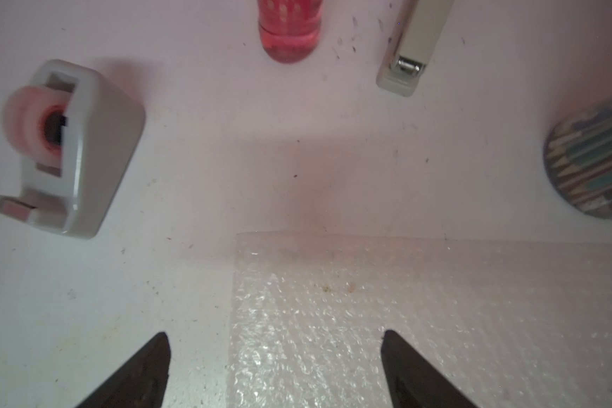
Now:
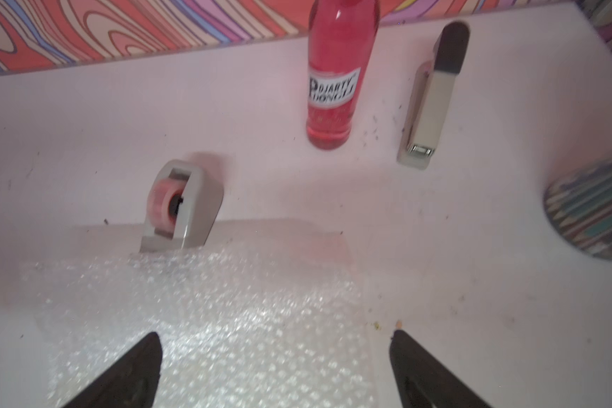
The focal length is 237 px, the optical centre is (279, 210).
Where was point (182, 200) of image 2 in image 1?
[64, 121]
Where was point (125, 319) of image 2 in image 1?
[19, 277]
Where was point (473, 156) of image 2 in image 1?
[473, 82]
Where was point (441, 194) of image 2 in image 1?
[425, 131]
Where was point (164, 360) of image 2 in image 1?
[70, 324]
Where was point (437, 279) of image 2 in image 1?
[403, 236]
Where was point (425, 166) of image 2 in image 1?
[412, 91]
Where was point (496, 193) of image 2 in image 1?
[491, 133]
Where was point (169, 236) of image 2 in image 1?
[58, 173]
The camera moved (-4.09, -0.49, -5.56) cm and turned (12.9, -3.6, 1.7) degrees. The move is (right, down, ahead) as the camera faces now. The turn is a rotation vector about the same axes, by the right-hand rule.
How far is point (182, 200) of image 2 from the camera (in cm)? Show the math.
In image 1: (64, 121)
Lens distortion: small, but non-square pixels can throw off triangulation
Depth by eye ≈ 23.9 cm
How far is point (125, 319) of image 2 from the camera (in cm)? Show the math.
In image 1: (19, 277)
Lens distortion: small, but non-square pixels can throw off triangulation
Depth by eye ≈ 24.8 cm
